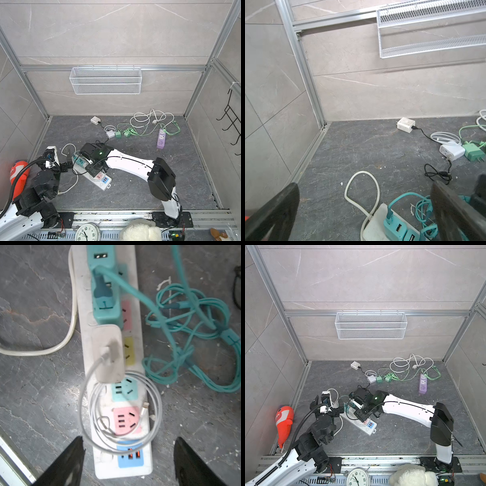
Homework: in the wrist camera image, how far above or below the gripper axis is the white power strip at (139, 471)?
down by 11.3 cm

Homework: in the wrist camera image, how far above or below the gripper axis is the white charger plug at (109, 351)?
up by 4.8 cm

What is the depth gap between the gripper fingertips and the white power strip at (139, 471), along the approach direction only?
3.9 cm

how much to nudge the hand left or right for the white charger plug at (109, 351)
left by 1.6 cm

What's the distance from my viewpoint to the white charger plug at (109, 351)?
10.9 cm

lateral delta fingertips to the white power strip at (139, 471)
right by 1.4 cm

